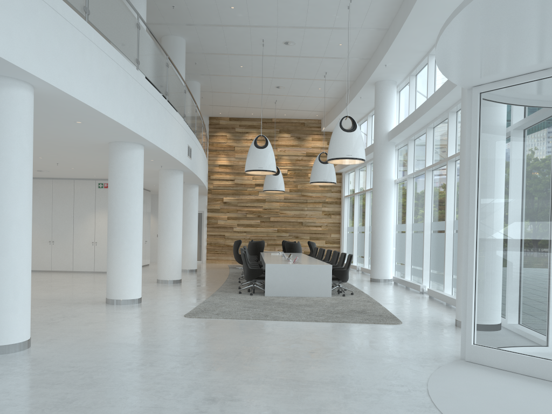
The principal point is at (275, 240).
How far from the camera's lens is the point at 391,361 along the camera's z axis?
212 inches

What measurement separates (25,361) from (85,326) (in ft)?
6.17

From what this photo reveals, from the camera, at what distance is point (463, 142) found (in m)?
7.51

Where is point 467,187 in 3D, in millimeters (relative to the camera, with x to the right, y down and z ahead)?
(2208, -602, 5508)

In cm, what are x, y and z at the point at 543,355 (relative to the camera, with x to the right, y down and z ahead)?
(271, 117, 484)

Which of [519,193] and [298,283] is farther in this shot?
[298,283]

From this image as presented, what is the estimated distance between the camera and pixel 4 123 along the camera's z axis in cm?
531

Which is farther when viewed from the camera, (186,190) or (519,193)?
(186,190)

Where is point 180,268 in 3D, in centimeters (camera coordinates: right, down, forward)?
(-264, 77, 1317)

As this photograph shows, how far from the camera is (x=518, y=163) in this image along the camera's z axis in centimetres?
504

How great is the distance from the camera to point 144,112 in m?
8.65

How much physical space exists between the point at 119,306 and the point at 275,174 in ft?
36.1

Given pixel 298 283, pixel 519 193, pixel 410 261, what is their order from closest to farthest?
1. pixel 519 193
2. pixel 298 283
3. pixel 410 261

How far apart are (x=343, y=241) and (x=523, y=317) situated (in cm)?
1674

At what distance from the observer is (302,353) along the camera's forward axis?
568cm

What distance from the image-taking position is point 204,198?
21919 mm

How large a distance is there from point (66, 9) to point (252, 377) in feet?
16.1

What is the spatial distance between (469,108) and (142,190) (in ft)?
20.4

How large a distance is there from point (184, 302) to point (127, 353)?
4.13m

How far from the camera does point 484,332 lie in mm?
5327

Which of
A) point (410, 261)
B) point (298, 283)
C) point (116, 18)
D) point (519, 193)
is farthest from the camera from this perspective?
point (410, 261)

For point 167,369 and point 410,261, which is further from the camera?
point 410,261

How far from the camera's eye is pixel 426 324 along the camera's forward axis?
7.70 metres
